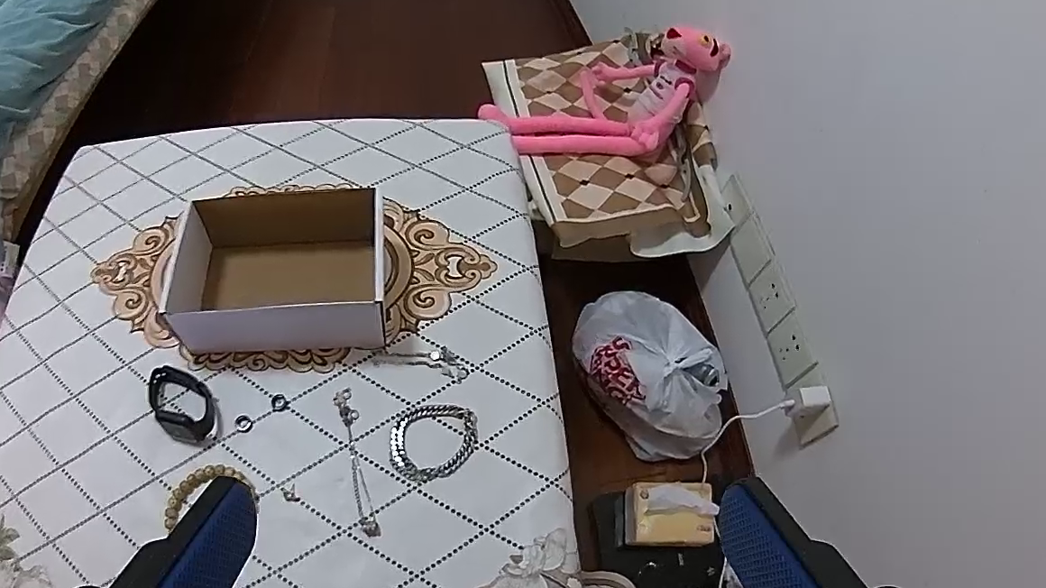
### To bring the black wristband at (x=182, y=402) horizontally closer to the pink plush toy at (x=661, y=119), is moving it rightward in the image the wrong way?
no

### Suppose scene points in front of the lens get negative z values. Which object's z is the minimum of the two, the black wristband at (x=182, y=402) or the pink plush toy at (x=661, y=119)?
the pink plush toy

### Suppose the black wristband at (x=182, y=402) exactly fills one box and the plastic bag at (x=649, y=378) exactly fills another. Which box holds the black wristband at (x=182, y=402), the smaller box or the bigger box?
the smaller box

